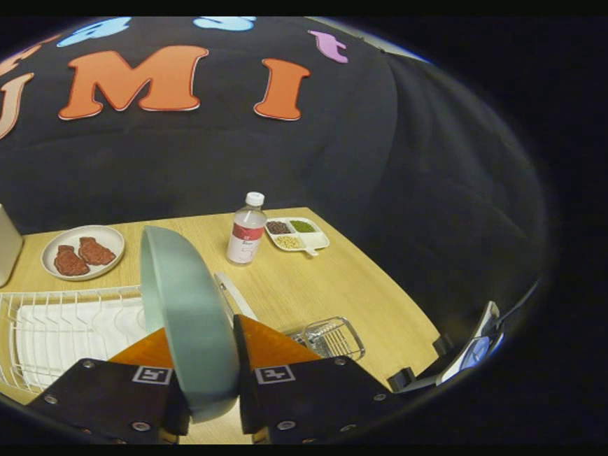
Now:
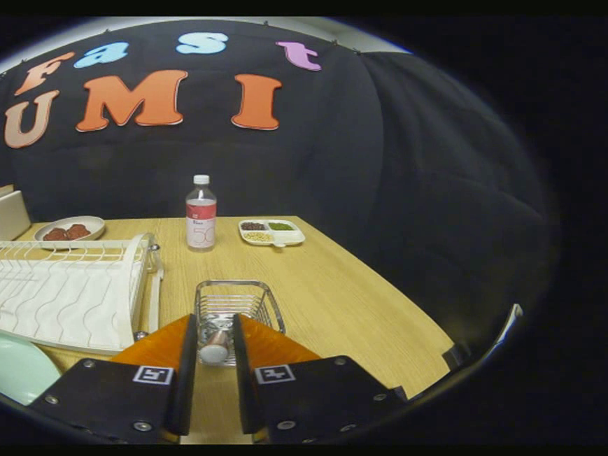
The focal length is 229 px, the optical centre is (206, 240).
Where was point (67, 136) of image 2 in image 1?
[47, 127]
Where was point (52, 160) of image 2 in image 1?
[31, 157]
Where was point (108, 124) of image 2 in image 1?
[102, 110]
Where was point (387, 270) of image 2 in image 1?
[379, 254]
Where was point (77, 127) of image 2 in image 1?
[60, 115]
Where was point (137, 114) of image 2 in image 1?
[141, 97]
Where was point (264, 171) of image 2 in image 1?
[280, 163]
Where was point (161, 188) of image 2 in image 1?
[170, 183]
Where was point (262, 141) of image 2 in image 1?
[283, 132]
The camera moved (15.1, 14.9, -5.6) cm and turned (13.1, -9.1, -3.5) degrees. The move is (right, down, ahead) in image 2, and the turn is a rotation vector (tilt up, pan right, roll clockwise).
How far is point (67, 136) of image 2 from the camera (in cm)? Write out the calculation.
Match in image 1: (47, 127)
Lens distortion: too large to triangulate
Depth by eye: about 57.4 cm
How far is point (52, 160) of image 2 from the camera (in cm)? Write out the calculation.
Match in image 1: (31, 157)
Lens distortion: too large to triangulate
Depth by eye: about 61.0 cm
